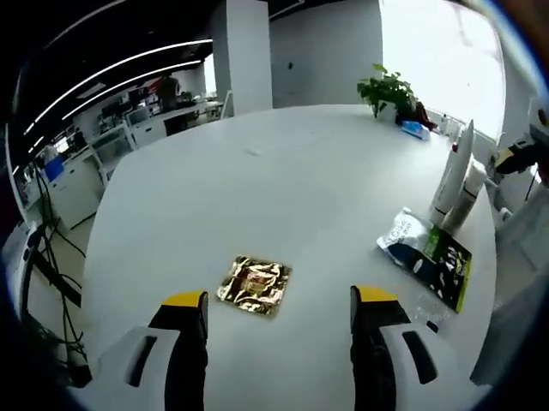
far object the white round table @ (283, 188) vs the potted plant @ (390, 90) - The potted plant
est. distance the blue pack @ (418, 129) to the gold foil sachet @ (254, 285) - 928 millimetres
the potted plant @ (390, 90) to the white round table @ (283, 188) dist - 909 millimetres
